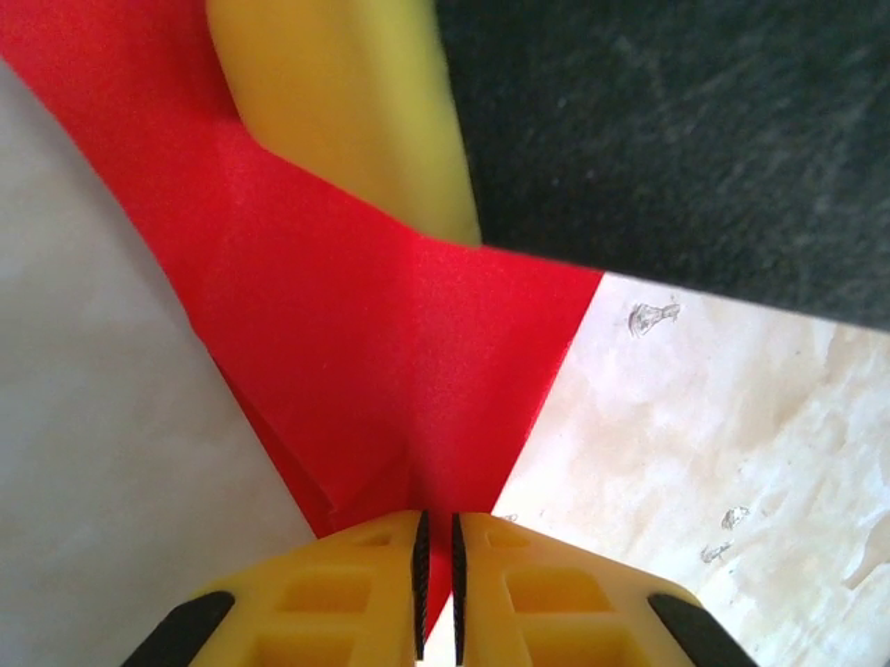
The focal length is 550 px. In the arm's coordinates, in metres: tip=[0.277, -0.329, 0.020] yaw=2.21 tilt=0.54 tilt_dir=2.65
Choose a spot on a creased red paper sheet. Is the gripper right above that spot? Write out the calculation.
Creased red paper sheet: pixel (387, 357)
Where the gripper would land: (432, 529)
Gap right in the picture ≈ -0.008 m
Gap up in the picture ≈ 0.032 m
Picture right, in the arm's axes = (cos(yaw), sin(yaw)) = (cos(2.21), sin(2.21)) = (-0.597, 0.803)
Picture up, in the arm's axes = (-sin(yaw), cos(yaw)) = (-0.803, -0.597)
Move = gap right × picture right + gap up × picture up = -0.008 × (-0.597, 0.803) + 0.032 × (-0.803, -0.597) = (-0.021, -0.026) m
Target = tip + move = (0.277, -0.329) + (-0.021, -0.026) = (0.256, -0.355) m
Length of the move = √((-0.021)² + (-0.026)²) = 0.033 m
Lined up (within 0.02 m)? 0.033 ≥ 0.02, so no
